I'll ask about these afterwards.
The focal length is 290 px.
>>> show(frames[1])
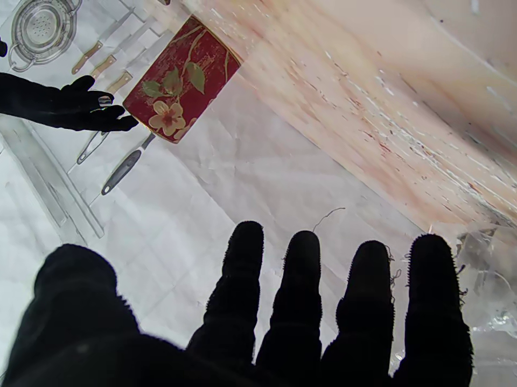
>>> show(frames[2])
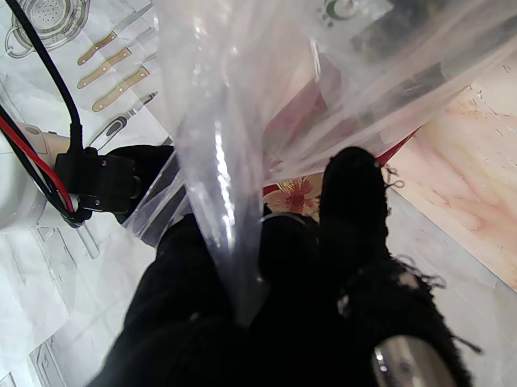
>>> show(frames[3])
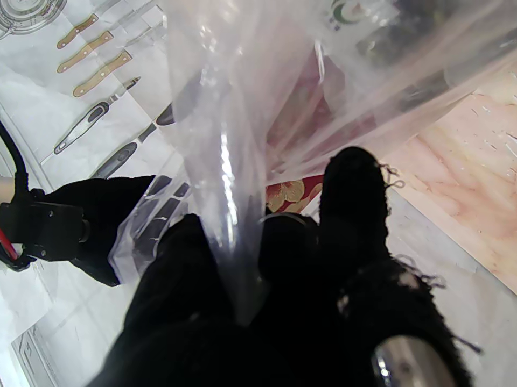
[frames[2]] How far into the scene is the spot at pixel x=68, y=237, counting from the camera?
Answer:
I'd estimate 0.624 m.
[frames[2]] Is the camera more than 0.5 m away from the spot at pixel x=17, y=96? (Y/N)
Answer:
Y
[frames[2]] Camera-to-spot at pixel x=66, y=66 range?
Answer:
I'd say 0.761 m.
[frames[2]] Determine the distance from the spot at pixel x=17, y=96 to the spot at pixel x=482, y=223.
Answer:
I get 0.988 m.
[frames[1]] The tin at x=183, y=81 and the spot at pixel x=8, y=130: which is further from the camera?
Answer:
The spot at pixel x=8, y=130 is further away.
